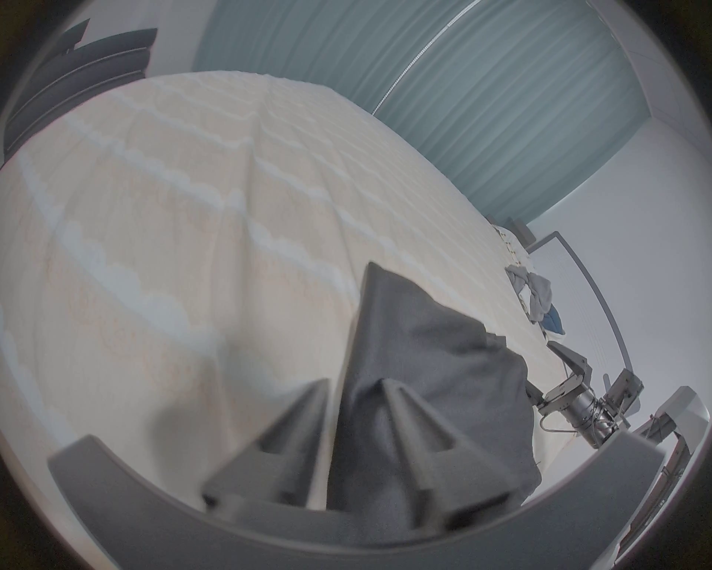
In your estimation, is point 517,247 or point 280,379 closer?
point 280,379

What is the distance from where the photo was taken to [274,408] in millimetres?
71

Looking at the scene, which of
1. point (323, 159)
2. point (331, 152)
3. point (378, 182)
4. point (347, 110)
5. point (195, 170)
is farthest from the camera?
point (347, 110)

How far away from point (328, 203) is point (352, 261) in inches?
2.42

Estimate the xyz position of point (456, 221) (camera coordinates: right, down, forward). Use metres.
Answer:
(0.263, -0.166, 0.448)

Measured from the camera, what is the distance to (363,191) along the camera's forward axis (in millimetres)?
218

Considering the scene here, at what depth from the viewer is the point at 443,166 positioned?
4.050ft

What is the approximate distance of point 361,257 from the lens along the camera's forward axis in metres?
0.15

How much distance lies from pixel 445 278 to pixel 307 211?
18.3 cm

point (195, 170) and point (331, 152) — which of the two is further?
point (331, 152)

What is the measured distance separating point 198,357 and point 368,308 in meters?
0.10

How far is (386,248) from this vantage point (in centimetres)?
18.4

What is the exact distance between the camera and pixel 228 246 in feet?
0.30

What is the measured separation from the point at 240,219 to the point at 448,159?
1605 millimetres

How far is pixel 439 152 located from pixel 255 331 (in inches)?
63.53

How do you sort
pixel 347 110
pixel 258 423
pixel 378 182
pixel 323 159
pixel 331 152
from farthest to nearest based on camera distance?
pixel 347 110
pixel 378 182
pixel 331 152
pixel 323 159
pixel 258 423

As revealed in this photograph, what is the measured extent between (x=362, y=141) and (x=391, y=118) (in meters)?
1.10

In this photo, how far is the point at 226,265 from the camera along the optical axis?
0.09 m

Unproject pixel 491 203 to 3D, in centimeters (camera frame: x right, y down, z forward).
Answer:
(121.3, -72.4, 140.4)

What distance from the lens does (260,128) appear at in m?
0.17

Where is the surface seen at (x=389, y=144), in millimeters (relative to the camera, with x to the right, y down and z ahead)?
(111, -449, 521)

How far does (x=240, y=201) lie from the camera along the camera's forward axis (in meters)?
0.11

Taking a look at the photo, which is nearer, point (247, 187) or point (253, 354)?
point (253, 354)
